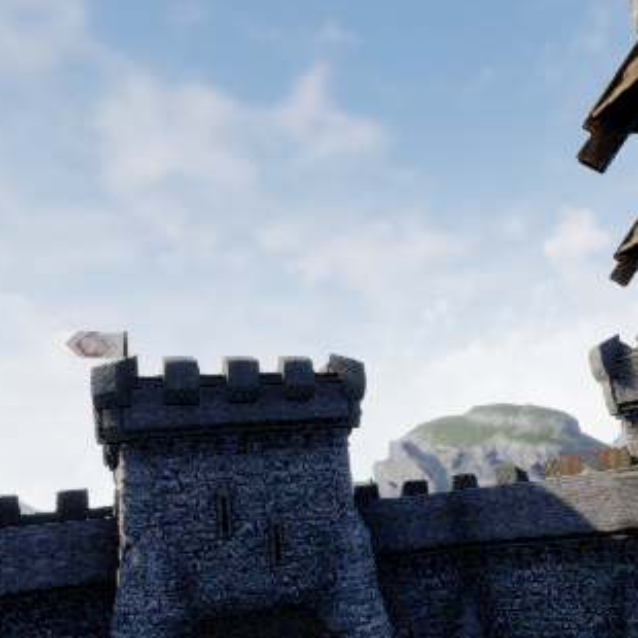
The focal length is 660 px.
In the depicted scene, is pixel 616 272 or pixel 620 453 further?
pixel 620 453

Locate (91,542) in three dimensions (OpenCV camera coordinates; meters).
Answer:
(-9.47, 9.68, 29.39)

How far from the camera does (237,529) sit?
28.4 meters

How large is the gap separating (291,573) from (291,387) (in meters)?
8.05

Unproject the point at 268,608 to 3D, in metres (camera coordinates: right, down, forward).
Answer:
(-1.96, 12.21, 27.55)

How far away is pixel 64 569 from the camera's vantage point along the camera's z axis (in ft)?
94.6

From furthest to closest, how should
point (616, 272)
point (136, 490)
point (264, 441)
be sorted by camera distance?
point (264, 441)
point (136, 490)
point (616, 272)

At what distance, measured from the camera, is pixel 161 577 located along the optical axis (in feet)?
87.6

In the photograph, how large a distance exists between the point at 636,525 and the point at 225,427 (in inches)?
718

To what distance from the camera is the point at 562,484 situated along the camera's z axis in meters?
28.6

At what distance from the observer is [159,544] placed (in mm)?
27329

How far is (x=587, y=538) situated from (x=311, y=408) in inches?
542

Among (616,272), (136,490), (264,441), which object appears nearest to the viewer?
(616,272)

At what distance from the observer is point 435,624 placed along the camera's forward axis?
30872 millimetres

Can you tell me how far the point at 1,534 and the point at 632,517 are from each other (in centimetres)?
2635

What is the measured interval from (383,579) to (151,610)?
36.5ft

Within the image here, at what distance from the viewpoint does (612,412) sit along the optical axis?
31836 millimetres

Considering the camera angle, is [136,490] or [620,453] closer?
[136,490]

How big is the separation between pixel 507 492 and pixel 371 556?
7.16 m

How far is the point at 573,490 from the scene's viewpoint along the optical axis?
28.2m

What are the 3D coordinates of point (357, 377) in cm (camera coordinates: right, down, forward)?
(198, 287, 3114)

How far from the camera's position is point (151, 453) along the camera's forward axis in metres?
28.5

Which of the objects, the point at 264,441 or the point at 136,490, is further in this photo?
the point at 264,441
